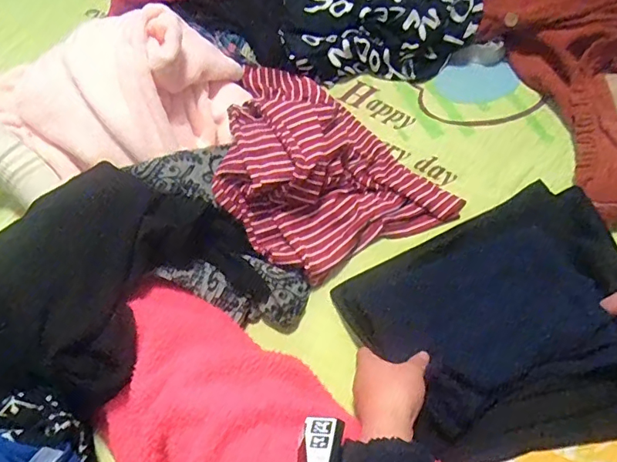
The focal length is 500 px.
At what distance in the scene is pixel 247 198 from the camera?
573 millimetres

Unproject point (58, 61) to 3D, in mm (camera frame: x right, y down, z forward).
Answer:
(-310, -210, 616)

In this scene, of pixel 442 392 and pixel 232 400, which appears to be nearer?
pixel 232 400

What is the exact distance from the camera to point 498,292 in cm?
54.6

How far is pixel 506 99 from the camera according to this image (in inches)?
27.06

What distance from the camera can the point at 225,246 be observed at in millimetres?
564

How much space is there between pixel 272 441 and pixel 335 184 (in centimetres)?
31.9

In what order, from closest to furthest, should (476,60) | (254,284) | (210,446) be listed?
(210,446)
(254,284)
(476,60)

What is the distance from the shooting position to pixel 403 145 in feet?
2.200

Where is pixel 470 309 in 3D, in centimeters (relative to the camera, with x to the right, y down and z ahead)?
(17.7, 8.6, 54.2)

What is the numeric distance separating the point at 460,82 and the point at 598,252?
319mm

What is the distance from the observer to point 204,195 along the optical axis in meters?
0.576

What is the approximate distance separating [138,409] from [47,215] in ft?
0.793

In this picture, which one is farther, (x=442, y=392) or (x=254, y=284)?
(x=254, y=284)

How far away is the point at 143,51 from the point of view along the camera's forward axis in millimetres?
565

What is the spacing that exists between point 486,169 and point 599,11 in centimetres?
25.6

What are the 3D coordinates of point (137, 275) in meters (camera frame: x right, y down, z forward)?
(-0.173, 0.045, 0.503)

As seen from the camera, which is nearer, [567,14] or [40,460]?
[40,460]

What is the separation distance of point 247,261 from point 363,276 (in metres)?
0.135

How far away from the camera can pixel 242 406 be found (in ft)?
1.333

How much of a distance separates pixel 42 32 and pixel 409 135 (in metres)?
0.653

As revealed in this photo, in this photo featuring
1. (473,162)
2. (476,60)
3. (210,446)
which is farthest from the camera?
(476,60)

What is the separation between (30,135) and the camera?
0.632 meters
